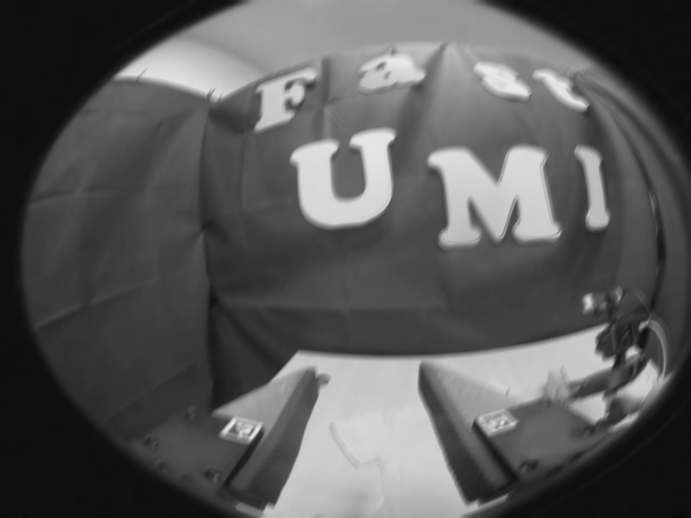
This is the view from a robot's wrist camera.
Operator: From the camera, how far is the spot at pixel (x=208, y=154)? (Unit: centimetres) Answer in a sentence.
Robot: The distance between the lens and the spot at pixel (x=208, y=154) is 107 cm.
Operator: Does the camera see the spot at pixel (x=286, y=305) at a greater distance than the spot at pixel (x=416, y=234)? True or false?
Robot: true
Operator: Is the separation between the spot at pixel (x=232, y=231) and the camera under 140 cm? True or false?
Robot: true
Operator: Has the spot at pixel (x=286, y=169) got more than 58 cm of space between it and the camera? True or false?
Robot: true
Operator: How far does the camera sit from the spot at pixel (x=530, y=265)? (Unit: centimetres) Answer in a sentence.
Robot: From the look of it, the spot at pixel (x=530, y=265) is 53 cm from the camera.
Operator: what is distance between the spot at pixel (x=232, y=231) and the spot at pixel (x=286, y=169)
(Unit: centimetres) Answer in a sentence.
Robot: The distance separating the spot at pixel (x=232, y=231) and the spot at pixel (x=286, y=169) is roughly 39 cm.
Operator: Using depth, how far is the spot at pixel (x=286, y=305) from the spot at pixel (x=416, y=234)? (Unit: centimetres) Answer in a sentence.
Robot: Going straight from the spot at pixel (x=286, y=305) to the spot at pixel (x=416, y=234) covers 54 cm.
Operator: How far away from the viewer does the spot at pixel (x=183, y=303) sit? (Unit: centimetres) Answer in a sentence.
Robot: The range from the camera to the spot at pixel (x=183, y=303) is 81 cm.
